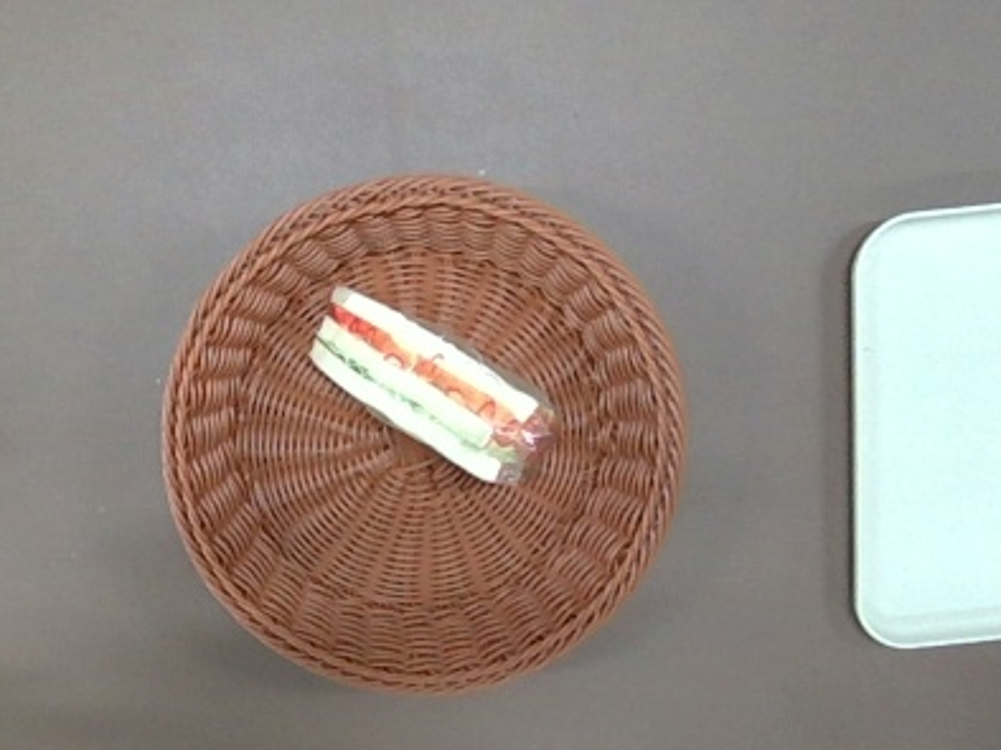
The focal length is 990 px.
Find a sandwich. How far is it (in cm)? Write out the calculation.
Position in the image: (428, 382)
Edge pixels: (399, 427), (453, 343)
Apparent span = √((453 − 399)² + (427 − 343)²) = 100 px
Actual span ≈ 5.1 cm
Distance = focal length × actual span / apparent span = 990 × 5.1 / 100 = 50.5 cm
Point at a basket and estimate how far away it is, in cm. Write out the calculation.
Position in the image: (303, 560)
Edge pixels: (162, 410), (681, 457)
Apparent span = √((681 − 162)² + (457 − 410)²) = 521 px
Actual span ≈ 29.1 cm
Distance = focal length × actual span / apparent span = 990 × 29.1 / 521 = 55.3 cm
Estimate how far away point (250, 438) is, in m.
0.60
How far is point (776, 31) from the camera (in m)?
0.56
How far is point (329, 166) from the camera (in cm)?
57.7
